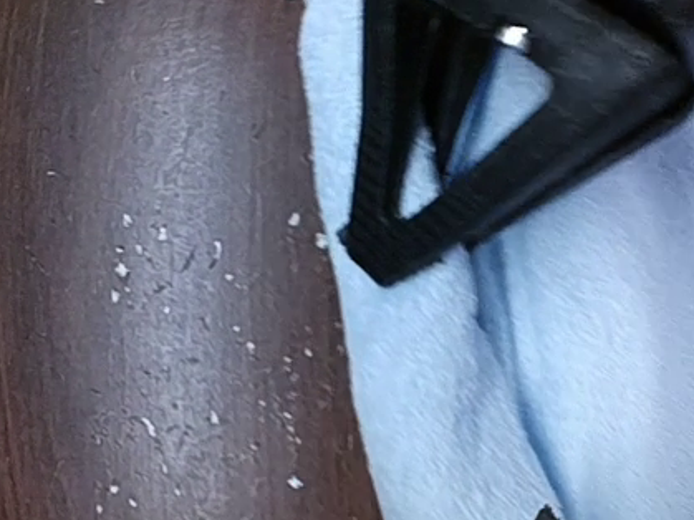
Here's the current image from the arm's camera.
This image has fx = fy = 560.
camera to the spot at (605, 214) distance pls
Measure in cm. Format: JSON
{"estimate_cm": 13.8}
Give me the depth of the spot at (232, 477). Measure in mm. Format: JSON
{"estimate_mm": 151}
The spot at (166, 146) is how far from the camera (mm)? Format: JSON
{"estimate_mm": 166}
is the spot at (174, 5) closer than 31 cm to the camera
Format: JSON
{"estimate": true}
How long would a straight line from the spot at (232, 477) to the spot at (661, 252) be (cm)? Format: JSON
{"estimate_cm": 13.7}
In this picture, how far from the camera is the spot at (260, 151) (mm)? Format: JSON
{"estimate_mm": 163}
